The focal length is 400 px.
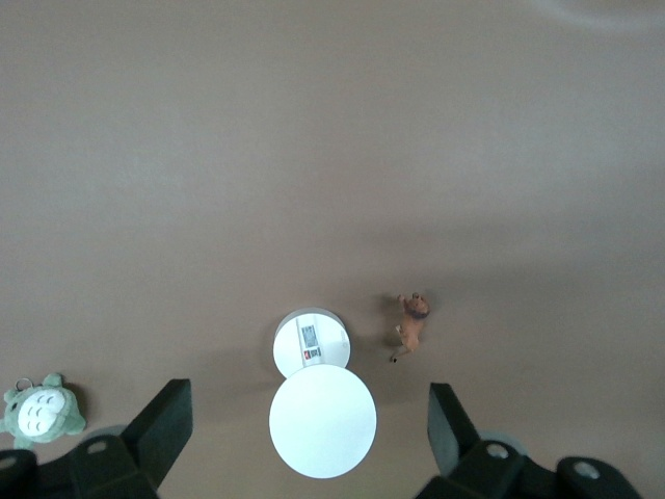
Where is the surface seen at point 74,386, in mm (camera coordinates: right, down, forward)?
(-403, 204, 615)

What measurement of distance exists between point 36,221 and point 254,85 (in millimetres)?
370

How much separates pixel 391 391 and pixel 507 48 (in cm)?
57.5

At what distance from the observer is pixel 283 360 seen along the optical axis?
609 mm

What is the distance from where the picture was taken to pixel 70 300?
23.51 inches

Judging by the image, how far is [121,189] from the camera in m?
0.58

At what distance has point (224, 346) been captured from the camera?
2.073 ft

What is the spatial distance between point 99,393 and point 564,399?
2.562 ft

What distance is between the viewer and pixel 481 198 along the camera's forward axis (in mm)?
642

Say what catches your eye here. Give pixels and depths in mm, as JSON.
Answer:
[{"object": "lion statue", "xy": [411, 323], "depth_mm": 601}]

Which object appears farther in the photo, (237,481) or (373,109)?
(237,481)

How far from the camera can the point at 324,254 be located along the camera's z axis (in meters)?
0.63

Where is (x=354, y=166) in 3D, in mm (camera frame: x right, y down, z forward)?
(29, -133, 614)

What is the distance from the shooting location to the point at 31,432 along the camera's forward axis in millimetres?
549

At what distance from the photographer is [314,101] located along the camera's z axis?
0.59 meters

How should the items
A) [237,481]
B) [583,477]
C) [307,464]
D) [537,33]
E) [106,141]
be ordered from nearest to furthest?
[583,477]
[307,464]
[106,141]
[537,33]
[237,481]

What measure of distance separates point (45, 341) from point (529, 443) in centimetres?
81.9

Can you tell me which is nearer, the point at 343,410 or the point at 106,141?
the point at 343,410
